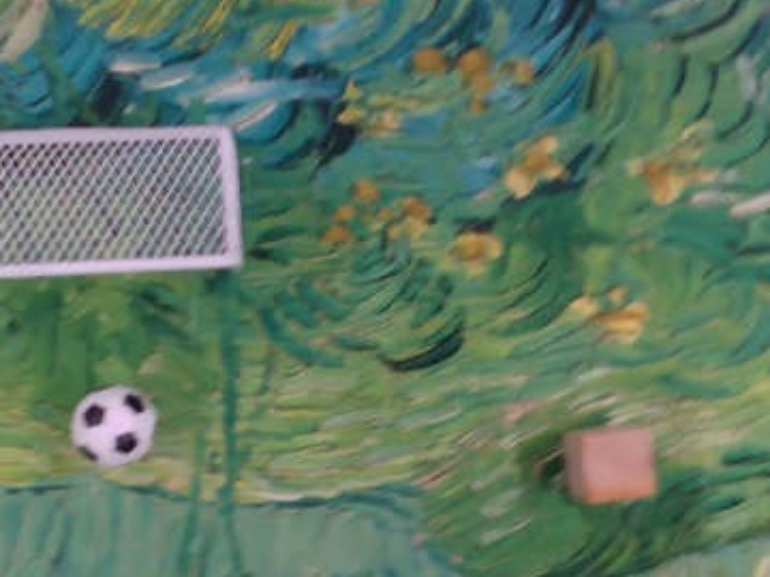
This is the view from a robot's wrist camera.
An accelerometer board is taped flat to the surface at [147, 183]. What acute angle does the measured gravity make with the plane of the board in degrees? approximately 74°
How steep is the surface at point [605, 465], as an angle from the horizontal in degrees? approximately 7°
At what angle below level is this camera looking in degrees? approximately 83°
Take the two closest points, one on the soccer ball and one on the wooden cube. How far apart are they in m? approximately 0.185m
